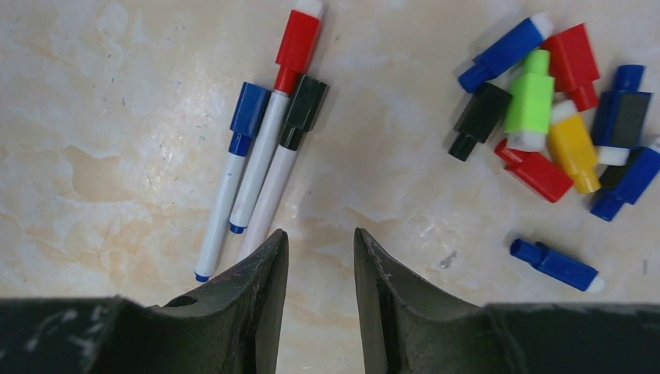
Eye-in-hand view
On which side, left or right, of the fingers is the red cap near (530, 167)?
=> The red cap near (530, 167)? right.
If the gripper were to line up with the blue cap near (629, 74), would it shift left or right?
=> Right, judging by the image.
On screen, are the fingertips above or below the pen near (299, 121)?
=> In the picture, the fingertips are below the pen near (299, 121).
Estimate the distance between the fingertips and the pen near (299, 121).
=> 5.2 cm away.
